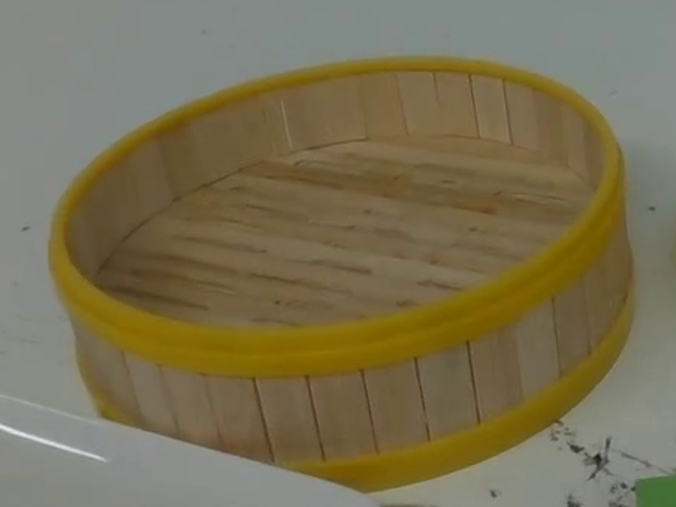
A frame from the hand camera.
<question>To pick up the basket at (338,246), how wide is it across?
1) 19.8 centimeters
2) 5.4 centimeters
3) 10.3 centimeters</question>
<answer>1</answer>
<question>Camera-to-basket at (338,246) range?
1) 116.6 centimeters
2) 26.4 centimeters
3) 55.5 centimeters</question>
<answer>3</answer>
